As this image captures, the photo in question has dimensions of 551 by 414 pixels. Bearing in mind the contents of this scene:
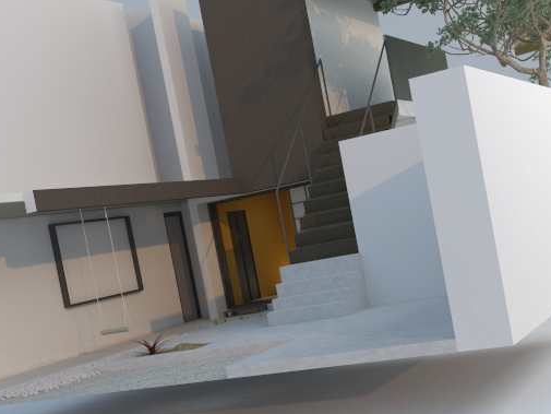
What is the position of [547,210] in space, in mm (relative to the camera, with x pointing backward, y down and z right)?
(-9985, 35, 2817)

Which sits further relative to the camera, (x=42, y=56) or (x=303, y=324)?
(x=42, y=56)

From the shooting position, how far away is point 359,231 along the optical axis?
1287 centimetres

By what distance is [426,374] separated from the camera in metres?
11.2

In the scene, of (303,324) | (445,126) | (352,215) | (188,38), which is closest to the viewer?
(445,126)

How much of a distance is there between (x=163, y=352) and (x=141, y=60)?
298 inches

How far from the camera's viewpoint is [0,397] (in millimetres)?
11172

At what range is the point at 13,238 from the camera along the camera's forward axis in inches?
547

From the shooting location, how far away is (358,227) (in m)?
12.9

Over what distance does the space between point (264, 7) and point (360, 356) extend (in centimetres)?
849

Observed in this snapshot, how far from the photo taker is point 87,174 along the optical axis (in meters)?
15.7

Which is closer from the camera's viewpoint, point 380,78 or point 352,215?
point 352,215

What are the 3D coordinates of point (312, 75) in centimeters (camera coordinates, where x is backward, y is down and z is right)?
(-1545, -206, 59)

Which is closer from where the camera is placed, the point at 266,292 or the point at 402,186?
the point at 402,186

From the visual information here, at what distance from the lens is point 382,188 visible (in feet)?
41.6

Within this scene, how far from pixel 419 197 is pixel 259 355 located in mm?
3818

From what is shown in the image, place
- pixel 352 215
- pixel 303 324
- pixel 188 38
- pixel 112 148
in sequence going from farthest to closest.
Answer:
1. pixel 188 38
2. pixel 112 148
3. pixel 352 215
4. pixel 303 324

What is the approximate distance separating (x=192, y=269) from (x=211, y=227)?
3.88 ft

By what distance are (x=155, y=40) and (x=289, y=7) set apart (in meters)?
3.49

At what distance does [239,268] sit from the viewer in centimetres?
1783

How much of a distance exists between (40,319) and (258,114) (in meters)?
4.81

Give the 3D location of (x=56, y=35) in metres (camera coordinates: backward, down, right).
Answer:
(-15.68, -2.72, -3.50)

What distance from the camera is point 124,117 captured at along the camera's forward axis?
55.5ft
